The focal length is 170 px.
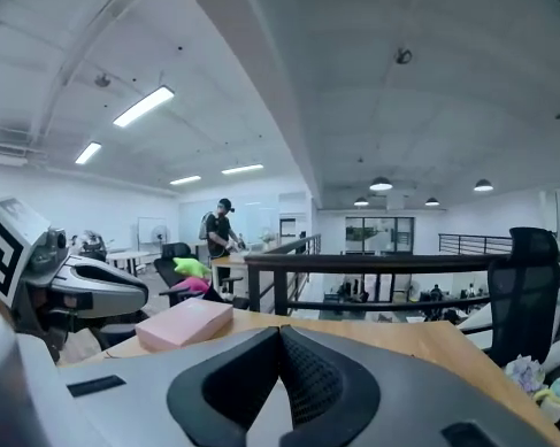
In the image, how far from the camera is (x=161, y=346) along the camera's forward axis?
0.414m

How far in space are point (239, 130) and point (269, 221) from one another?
2.759 metres

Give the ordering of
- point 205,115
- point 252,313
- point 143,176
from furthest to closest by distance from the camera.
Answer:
point 143,176
point 205,115
point 252,313

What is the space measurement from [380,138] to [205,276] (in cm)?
485.4

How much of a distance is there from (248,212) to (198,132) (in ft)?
9.055

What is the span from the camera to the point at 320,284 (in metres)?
3.254

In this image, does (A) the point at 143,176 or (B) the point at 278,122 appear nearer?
(B) the point at 278,122

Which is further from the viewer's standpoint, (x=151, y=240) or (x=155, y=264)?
(x=151, y=240)

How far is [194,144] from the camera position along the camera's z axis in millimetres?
4493

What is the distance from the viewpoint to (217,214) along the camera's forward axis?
8.486 ft

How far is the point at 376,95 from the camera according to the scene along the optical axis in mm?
2594

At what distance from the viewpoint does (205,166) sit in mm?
5816

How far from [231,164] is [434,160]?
21.524 feet

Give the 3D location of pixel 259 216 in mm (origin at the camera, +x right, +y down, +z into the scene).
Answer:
(-666, -225, 5581)

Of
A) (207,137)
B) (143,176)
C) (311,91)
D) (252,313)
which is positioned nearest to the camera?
(252,313)

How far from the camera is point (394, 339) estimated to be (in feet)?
1.494

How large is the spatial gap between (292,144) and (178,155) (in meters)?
4.639

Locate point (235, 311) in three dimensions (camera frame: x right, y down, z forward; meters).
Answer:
(-0.214, 0.415, 0.747)

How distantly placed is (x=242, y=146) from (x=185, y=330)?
5.098m

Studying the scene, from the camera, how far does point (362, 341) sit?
18.83 inches

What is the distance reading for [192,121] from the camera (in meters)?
3.490

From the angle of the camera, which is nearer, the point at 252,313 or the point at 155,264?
the point at 252,313

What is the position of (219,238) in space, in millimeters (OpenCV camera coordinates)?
(-907, 214, 2508)
